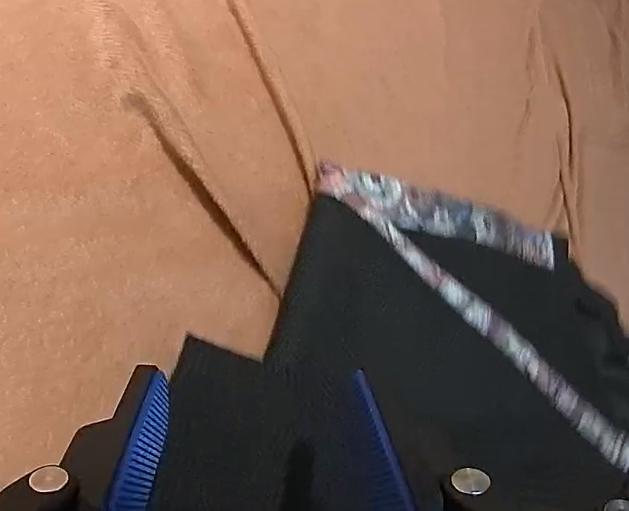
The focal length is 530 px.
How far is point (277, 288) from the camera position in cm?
21.1

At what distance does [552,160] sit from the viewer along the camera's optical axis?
0.37m

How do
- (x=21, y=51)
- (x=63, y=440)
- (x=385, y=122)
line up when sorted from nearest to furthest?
(x=63, y=440), (x=21, y=51), (x=385, y=122)

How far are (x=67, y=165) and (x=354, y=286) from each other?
12.3 cm

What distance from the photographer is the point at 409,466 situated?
0.277 ft

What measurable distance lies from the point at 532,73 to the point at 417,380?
312mm

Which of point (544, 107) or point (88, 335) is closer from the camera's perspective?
point (88, 335)

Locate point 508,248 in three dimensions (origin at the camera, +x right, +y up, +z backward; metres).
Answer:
(0.109, 0.003, -0.284)

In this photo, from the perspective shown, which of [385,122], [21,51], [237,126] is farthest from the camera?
[385,122]

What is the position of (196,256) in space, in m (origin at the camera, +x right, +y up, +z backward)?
(-0.045, -0.001, -0.198)

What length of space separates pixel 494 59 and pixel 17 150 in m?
0.35

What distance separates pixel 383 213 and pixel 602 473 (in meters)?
0.20

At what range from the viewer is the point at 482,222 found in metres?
0.28

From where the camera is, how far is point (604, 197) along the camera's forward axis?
399mm

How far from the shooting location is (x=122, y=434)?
8.6 centimetres

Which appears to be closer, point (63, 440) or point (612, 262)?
point (63, 440)

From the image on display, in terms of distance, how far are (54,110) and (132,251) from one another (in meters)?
0.07

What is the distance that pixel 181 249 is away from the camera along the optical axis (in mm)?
195

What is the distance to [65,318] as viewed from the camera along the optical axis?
164mm

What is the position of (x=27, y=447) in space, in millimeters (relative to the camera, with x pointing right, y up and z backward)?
(-90, -63, -143)

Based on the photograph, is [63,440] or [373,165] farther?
[373,165]

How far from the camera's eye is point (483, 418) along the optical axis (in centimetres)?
23.1
